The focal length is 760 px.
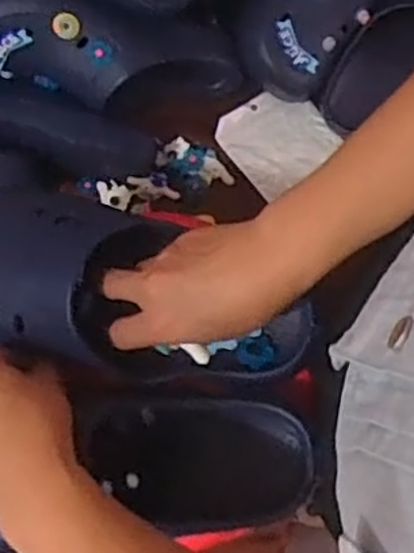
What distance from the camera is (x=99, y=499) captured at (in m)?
0.406

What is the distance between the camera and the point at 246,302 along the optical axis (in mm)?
468

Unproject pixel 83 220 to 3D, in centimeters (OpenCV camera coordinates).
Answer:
(-8.5, -4.0, 53.6)

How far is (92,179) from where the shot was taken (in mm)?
846

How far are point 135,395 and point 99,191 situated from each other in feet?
1.264

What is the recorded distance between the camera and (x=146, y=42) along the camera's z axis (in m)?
0.760

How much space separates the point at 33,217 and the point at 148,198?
0.307 m

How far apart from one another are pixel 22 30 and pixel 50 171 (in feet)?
0.522

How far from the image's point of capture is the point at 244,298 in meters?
0.468

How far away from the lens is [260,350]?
539 millimetres

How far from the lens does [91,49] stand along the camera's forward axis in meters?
0.740

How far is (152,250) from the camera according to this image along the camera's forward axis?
20.52 inches

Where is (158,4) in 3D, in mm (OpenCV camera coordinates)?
(-48, -266, 729)

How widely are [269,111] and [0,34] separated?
299 mm

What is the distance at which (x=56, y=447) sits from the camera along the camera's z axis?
0.424 meters

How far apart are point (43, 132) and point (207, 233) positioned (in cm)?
35.6

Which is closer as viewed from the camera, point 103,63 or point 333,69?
point 103,63

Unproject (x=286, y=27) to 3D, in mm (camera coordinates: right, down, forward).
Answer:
(84, -264, 784)

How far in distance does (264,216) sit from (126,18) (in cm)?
36.8
